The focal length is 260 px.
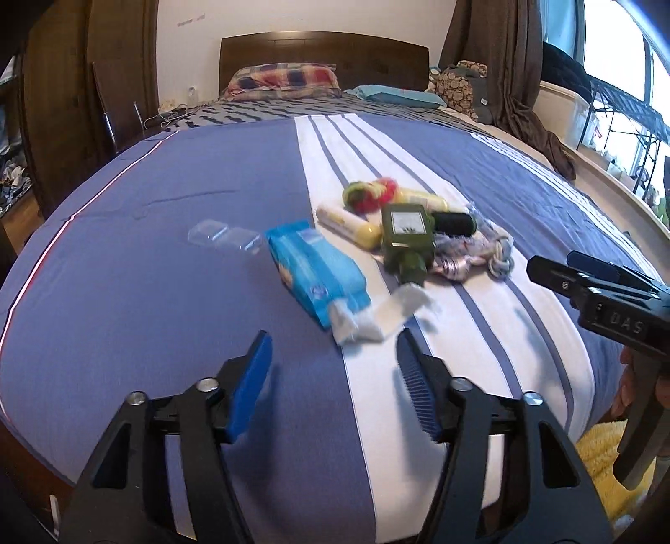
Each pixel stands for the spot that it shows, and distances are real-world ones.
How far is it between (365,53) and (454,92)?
0.652m

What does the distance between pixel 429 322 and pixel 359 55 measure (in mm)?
1884

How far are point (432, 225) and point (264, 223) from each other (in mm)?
153

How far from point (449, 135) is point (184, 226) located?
75.1cm

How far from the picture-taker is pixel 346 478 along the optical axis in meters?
0.092

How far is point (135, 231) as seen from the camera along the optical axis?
222 millimetres

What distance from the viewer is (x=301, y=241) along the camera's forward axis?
0.186m

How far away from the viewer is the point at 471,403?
0.064 m

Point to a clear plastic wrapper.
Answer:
(224, 236)

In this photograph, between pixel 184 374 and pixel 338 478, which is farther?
pixel 184 374

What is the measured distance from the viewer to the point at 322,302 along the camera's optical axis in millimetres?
152

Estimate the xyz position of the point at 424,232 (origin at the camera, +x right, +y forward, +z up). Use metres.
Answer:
(0.069, 0.192, 0.030)

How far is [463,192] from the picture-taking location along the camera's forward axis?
31.7 centimetres

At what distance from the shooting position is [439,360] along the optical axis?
91 mm

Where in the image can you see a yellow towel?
(602,456)

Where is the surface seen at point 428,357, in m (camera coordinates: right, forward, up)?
(0.036, 0.092, -0.034)

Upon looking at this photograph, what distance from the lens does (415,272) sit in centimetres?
17.4

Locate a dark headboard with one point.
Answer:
[327,46]

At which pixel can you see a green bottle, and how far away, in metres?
(405, 236), 0.189 metres

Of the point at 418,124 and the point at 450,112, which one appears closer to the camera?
the point at 418,124

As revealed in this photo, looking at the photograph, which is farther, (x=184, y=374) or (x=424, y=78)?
(x=424, y=78)

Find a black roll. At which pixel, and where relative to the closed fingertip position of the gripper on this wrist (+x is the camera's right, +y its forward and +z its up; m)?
(454, 222), offset (0.109, 0.086, 0.078)

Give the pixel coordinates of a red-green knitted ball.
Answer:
(368, 194)
